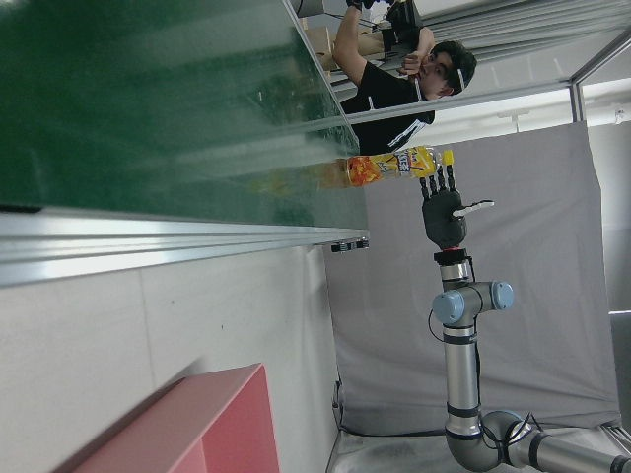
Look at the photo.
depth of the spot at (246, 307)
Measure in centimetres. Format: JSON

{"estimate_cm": 84}

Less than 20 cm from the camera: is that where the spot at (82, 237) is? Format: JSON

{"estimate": true}

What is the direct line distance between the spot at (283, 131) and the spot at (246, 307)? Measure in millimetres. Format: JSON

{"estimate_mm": 477}

